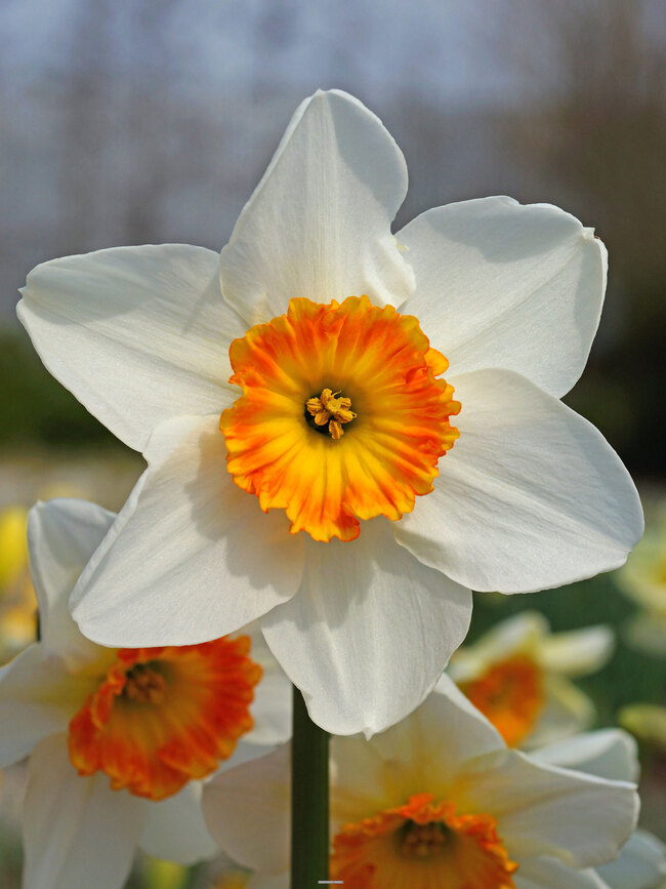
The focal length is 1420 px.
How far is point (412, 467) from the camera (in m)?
0.218
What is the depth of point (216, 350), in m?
0.225
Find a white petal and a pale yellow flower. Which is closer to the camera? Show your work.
White petal: at (523, 493), depth ≈ 21.9 cm
Pale yellow flower: at (531, 677), depth ≈ 56.2 cm
Comparison: 21.9 < 56.2
Closer: white petal
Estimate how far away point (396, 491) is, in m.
0.217
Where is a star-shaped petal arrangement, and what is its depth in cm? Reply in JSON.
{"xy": [382, 439], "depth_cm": 23.0}
